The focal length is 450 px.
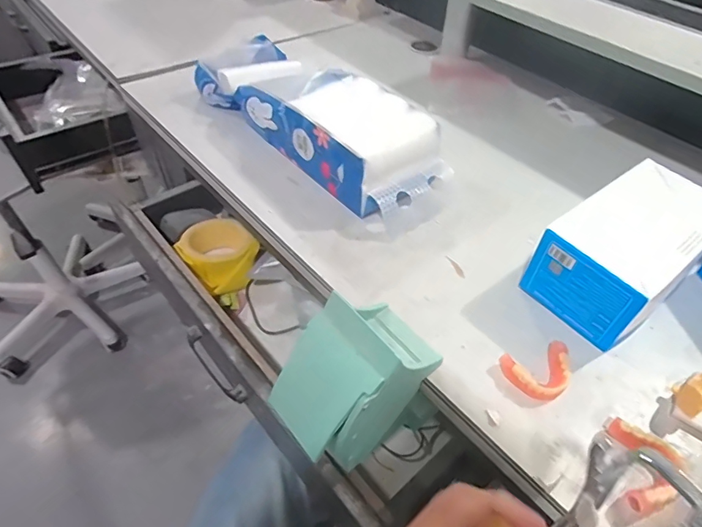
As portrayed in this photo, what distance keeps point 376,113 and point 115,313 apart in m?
1.29

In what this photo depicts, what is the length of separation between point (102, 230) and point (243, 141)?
1472 millimetres

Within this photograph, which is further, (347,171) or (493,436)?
(347,171)

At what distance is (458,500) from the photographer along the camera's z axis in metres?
0.20

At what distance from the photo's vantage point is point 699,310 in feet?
1.41

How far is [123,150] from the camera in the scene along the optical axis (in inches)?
36.15

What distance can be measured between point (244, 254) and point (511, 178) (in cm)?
38.4

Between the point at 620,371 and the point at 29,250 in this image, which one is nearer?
the point at 620,371

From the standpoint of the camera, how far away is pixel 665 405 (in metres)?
0.36

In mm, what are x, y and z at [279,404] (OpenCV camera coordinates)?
(-54, 107, 350)

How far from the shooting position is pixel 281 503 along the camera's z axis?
0.56 metres

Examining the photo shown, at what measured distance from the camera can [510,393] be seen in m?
0.36

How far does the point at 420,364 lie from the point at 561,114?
0.52 meters

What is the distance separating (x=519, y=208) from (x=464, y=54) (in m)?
0.39

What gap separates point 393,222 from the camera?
504 millimetres

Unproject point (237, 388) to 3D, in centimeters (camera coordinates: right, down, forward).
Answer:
(-12.9, 14.4, 53.4)

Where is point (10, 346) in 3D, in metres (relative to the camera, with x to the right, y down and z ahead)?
(-0.939, 0.230, 1.331)

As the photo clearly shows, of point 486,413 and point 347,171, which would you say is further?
point 347,171

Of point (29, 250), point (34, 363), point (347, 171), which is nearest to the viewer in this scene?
point (347, 171)

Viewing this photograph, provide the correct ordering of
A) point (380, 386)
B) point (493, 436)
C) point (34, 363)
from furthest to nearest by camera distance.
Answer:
point (34, 363)
point (493, 436)
point (380, 386)

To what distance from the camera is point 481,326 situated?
412 mm

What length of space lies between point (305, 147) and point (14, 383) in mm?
1283

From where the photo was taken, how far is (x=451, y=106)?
714 millimetres
